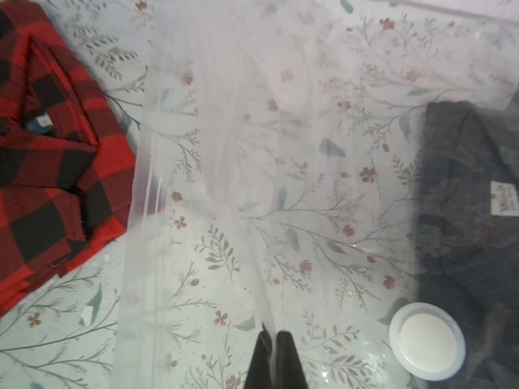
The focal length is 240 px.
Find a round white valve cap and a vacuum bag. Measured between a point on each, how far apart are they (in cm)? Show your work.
Round white valve cap: pixel (426, 341), depth: about 21.1 cm
Vacuum bag: pixel (305, 111), depth: about 27.1 cm
Gap in the image plane: about 23.4 cm
Depth gap = 27.1 - 21.1 = 6.0 cm
Total distance = sqrt(gap in the image plane^2 + depth gap^2) = sqrt(23.4^2 + 6.0^2) = 24.2 cm
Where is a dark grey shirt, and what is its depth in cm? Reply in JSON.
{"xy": [510, 241], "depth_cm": 21.3}
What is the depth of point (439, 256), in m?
0.228
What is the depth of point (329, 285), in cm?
22.4
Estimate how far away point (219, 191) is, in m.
0.247
